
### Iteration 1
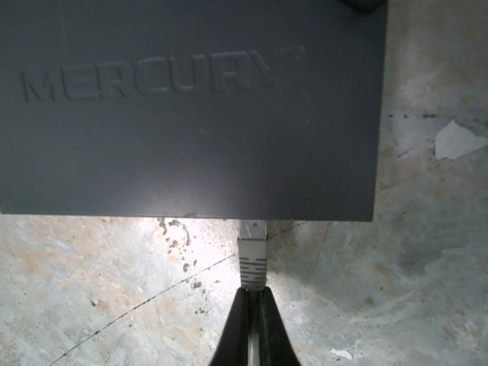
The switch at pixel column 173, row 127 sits 78 millimetres from the camera.
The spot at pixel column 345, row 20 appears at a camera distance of 63 millimetres.
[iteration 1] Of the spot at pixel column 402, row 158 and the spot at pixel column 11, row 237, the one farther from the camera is the spot at pixel column 11, row 237.

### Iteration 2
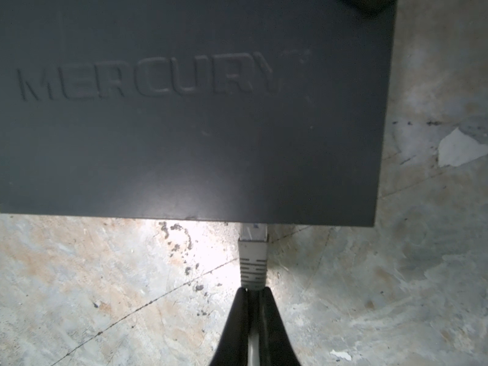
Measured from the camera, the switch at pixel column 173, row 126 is 77 millimetres away.
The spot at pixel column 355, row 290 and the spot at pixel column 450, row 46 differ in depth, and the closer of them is the spot at pixel column 450, row 46.
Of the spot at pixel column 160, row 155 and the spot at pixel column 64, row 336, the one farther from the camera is the spot at pixel column 64, row 336.
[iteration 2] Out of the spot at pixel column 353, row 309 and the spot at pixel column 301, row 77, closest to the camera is the spot at pixel column 301, row 77.
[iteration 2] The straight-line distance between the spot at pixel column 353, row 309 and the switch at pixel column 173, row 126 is 119 millimetres.
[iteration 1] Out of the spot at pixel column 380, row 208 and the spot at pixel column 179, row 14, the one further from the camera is the spot at pixel column 380, row 208.
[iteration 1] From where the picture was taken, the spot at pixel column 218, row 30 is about 70 millimetres away.
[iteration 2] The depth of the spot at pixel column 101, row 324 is 135 millimetres.
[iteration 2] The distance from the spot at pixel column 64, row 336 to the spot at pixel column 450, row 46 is 256 millimetres.
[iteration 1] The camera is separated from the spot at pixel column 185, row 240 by 114 millimetres.
